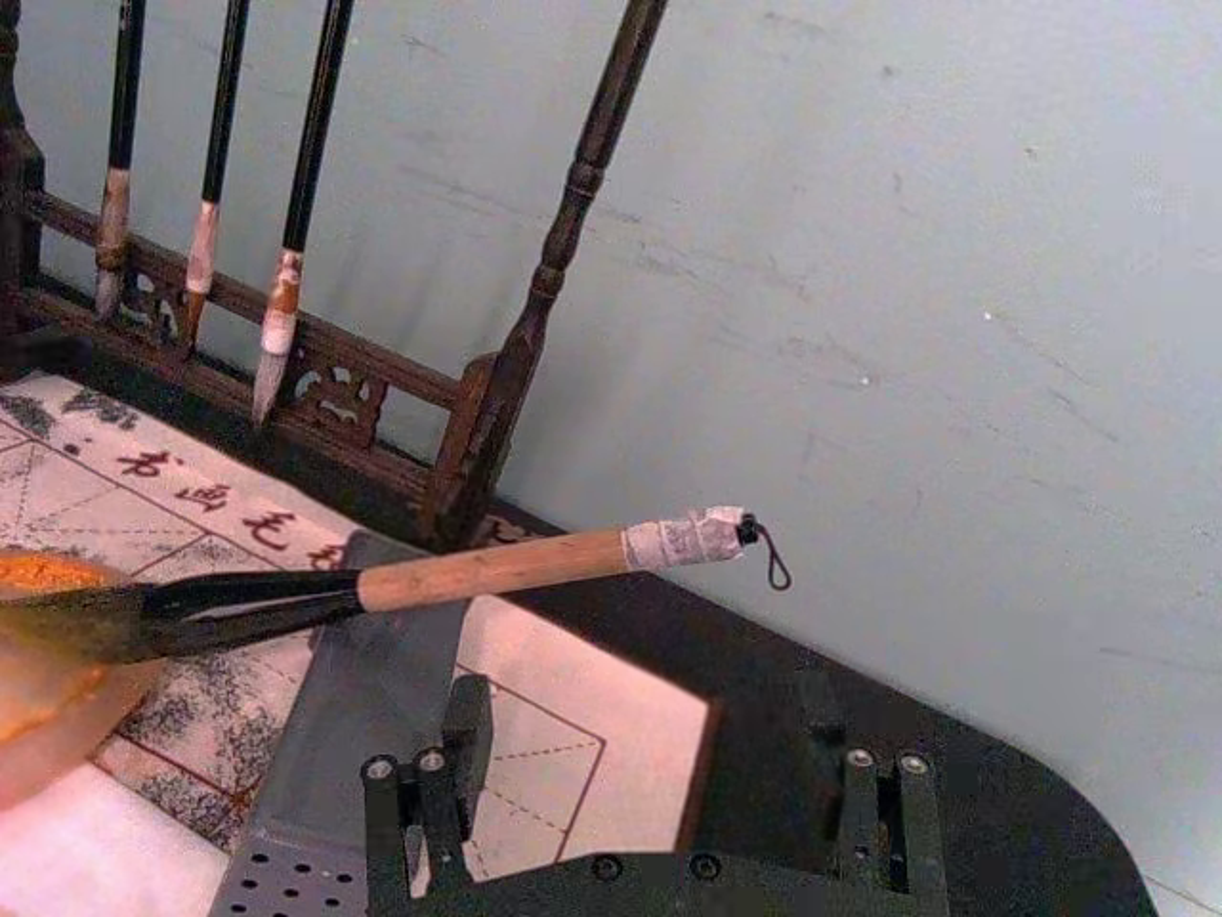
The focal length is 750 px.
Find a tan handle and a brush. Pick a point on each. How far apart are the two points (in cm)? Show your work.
Tan handle: at (707, 535), depth ≈ 20.0 cm
Brush: at (287, 285), depth ≈ 30.2 cm
Offset across the image ≈ 18.0 cm
Depth offset = 30.2 - 20.0 = 10.2 cm
Straight-line distance = √(offset across the image² + depth offset²) = √(18.0² + 10.2²) = 20.7 cm
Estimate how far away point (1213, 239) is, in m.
0.322
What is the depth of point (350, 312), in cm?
45.1
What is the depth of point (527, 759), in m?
0.296
